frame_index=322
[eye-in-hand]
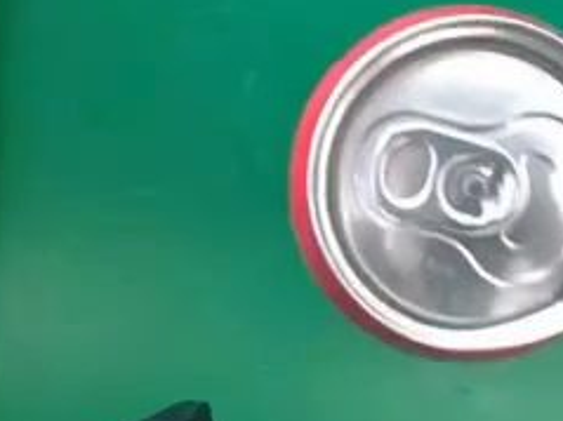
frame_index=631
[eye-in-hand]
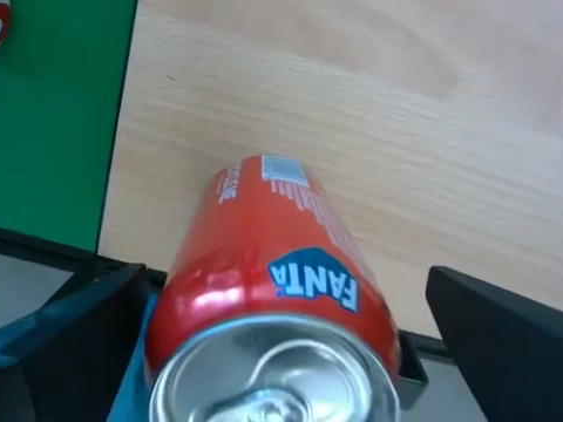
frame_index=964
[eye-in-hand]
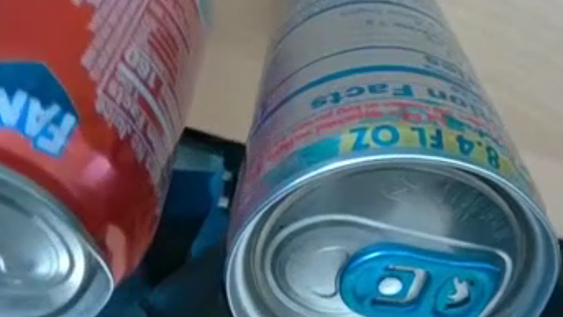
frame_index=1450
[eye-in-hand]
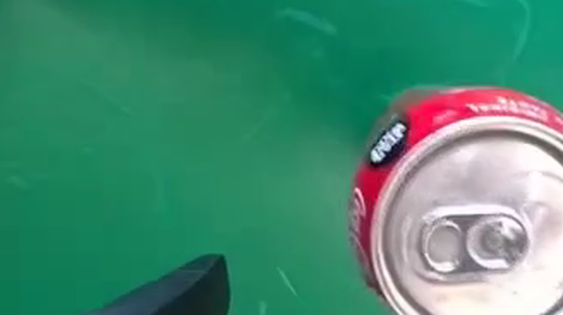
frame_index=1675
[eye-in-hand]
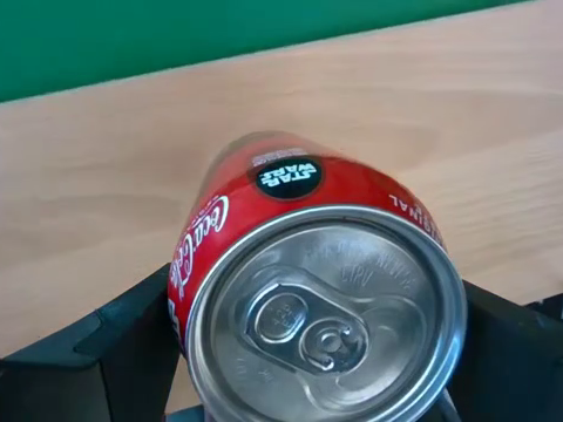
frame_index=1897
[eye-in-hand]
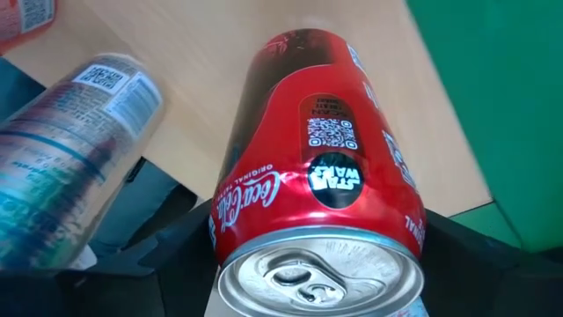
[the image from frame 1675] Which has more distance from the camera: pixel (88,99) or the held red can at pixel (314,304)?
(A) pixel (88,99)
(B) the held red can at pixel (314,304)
A
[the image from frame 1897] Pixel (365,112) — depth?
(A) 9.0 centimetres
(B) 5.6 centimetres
A
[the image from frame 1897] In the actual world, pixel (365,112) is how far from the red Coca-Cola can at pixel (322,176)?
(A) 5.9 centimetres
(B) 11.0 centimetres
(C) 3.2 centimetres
C
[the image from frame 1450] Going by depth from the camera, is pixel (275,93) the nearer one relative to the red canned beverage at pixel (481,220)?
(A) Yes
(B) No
B
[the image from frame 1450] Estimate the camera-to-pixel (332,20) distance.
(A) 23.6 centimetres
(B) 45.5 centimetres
A
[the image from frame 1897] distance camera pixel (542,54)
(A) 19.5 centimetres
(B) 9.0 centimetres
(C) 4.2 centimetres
A
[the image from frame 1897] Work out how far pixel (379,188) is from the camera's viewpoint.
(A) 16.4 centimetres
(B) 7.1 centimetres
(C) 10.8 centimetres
B
